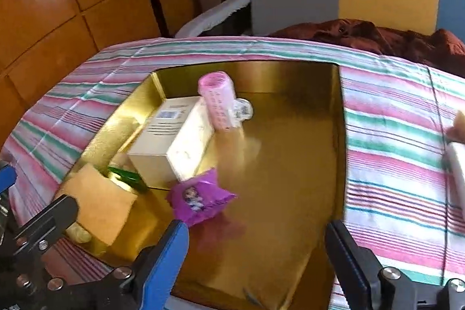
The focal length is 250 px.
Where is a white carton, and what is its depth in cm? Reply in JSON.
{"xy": [173, 144], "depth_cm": 22.2}
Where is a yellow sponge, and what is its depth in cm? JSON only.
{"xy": [100, 200], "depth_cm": 19.8}
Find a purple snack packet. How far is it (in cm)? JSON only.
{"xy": [199, 196], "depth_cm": 20.0}
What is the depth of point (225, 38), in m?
0.524
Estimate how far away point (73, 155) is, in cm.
33.4
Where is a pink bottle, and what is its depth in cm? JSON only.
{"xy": [219, 100], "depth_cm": 27.1}
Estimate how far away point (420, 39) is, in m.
0.598
